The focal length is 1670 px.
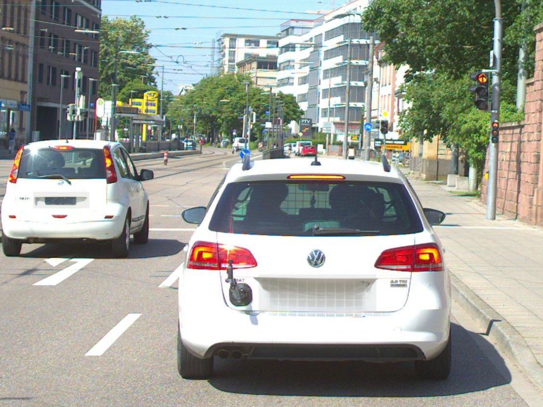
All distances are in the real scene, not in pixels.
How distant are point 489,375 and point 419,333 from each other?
2.01m

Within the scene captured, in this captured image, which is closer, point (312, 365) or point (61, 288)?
point (312, 365)

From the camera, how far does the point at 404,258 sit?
969 centimetres

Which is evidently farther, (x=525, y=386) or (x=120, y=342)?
(x=120, y=342)

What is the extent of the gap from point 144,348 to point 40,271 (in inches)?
297

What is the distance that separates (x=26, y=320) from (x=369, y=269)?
19.0ft

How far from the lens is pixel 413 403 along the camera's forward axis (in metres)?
10.2

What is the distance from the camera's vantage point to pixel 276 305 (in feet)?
31.8

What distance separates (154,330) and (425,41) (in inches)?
1391

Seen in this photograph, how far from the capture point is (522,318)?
1397 cm

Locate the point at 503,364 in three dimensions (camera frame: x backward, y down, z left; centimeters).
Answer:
(-1194, 115, -166)

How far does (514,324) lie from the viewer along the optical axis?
13.6 meters

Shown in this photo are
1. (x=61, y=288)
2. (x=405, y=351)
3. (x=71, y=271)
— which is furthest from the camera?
(x=71, y=271)

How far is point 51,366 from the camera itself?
1166 centimetres

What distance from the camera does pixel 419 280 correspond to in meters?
9.73

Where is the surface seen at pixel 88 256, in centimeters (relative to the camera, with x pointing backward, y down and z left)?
(-2253, 71, 246)

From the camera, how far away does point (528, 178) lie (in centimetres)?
3703

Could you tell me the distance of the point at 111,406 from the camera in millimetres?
9956

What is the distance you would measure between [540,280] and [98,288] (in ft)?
15.7

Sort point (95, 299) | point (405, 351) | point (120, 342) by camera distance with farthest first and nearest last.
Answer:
1. point (95, 299)
2. point (120, 342)
3. point (405, 351)

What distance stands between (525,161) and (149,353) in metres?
26.1

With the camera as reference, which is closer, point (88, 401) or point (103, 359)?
point (88, 401)

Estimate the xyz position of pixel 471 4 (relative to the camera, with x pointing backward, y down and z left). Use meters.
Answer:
(-46.72, -5.58, -5.64)
